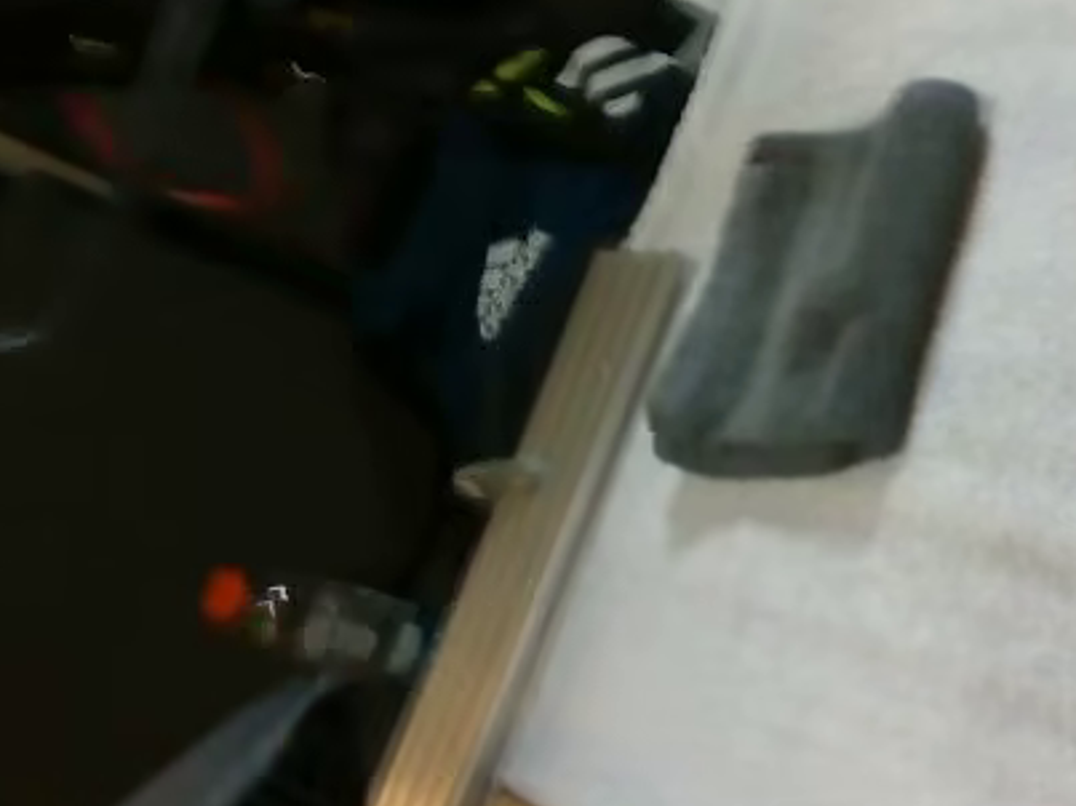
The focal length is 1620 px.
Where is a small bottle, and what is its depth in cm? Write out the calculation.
Position in the image: (340, 625)
Edge pixels: (305, 661), (323, 580)
Size in pixels = sqrt((323 - 305)^2 + (661 - 580)^2) = 83 px
Physical size: about 6.8 cm
Depth = focal length * physical size / size in pixels = 1620 * 6.8 / 83 = 132.7 cm
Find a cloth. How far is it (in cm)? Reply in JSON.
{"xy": [919, 713], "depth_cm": 53.5}
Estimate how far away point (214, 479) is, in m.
1.368
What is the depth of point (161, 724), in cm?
136.4
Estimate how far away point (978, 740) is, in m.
0.509
